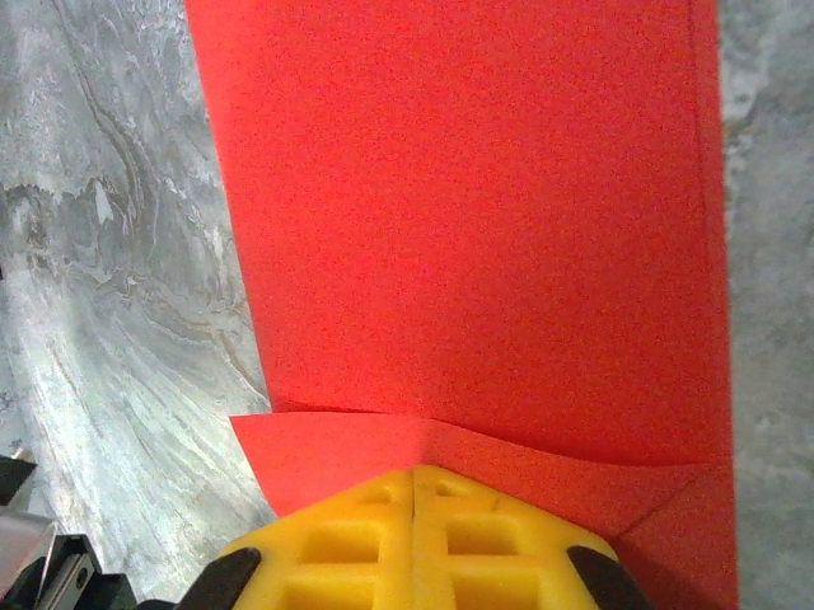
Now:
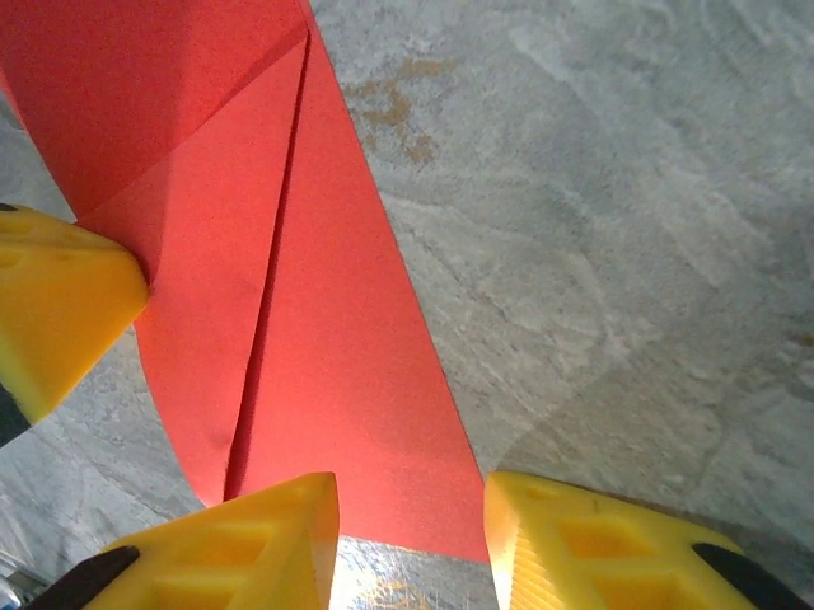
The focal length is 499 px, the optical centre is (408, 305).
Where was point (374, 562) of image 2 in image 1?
out of view
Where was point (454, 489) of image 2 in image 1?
out of view
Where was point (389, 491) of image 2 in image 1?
out of view
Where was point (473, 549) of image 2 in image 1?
out of view
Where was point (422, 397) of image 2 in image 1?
out of view
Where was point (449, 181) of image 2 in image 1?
out of view
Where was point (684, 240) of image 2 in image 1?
out of view
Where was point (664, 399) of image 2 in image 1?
out of view
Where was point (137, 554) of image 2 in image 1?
on the gripper
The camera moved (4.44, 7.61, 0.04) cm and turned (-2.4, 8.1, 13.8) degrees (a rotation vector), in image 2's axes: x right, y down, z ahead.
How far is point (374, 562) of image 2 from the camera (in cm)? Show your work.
Match in image 1: out of view, so can't triangulate
Depth ≈ 12.4 cm
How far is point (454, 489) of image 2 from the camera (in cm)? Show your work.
Match in image 1: out of view, so can't triangulate
Depth ≈ 9.8 cm
